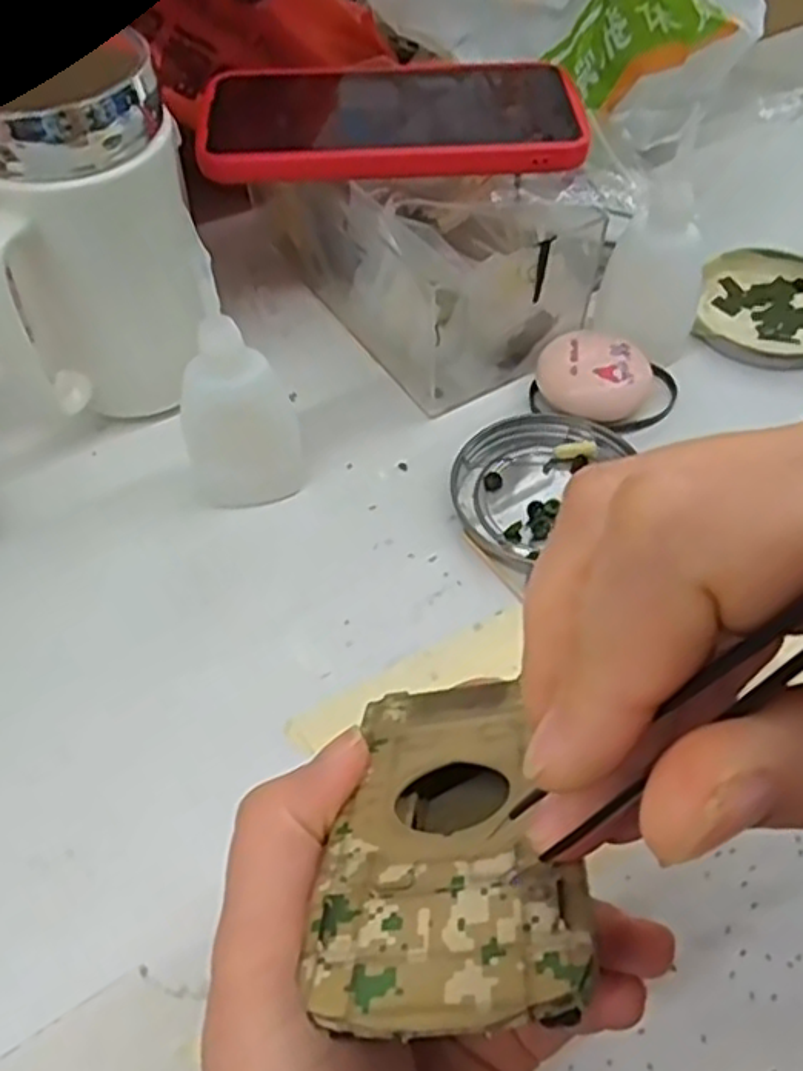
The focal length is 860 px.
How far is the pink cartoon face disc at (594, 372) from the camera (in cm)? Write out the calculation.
Opposite edges: (535, 377), (653, 377)
True size parallel to the image plane ~ 5.2 cm
Apparent size = 653 - 535 = 118 px
Distance from the camera = focal length * true size / apparent size = 860 * 5.2 / 118 = 37.9 cm
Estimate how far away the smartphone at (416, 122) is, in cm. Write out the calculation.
Opposite edges: (194, 137), (589, 122)
True size parallel to the image plane ~ 18.0 cm
Apparent size = sqrt((589 - 194)**2 + (137 - 122)**2) = 395 px
Distance from the camera = focal length * true size / apparent size = 860 * 18.0 / 395 = 39.2 cm
